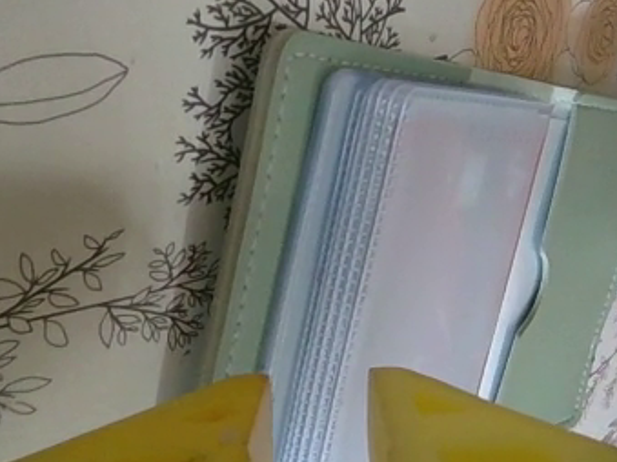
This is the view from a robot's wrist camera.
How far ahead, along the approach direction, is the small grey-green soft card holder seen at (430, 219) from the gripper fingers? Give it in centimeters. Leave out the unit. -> 4.1
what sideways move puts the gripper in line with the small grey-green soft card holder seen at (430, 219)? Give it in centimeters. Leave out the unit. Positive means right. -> +2.0
